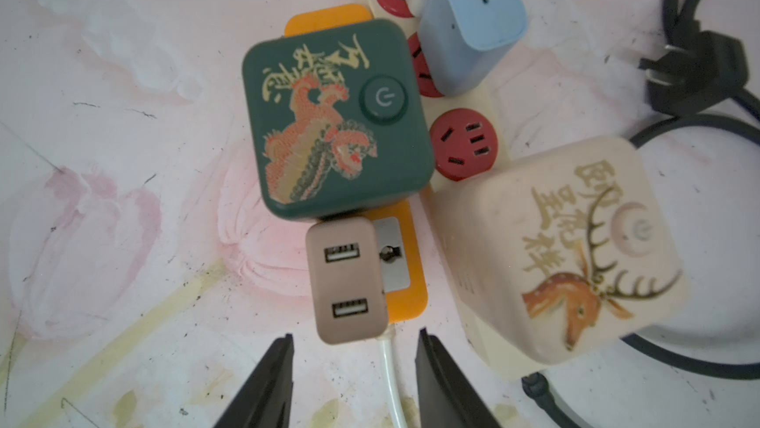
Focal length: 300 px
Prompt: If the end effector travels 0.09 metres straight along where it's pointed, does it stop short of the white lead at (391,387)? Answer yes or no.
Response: No.

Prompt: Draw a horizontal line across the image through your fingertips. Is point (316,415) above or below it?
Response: Below.

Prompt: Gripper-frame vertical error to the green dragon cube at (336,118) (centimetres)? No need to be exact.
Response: 7 up

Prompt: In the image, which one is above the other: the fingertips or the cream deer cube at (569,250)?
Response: The cream deer cube at (569,250).

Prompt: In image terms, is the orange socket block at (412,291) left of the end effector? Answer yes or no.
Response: No.

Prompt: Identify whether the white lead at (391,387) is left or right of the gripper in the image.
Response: right

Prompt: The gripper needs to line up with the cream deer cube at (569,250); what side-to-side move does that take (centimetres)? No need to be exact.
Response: 6 right

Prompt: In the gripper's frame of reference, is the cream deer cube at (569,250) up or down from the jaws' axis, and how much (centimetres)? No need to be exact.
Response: 3 up

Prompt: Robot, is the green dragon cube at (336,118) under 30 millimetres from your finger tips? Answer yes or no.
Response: No.

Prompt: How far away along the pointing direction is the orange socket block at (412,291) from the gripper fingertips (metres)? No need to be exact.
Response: 0.04

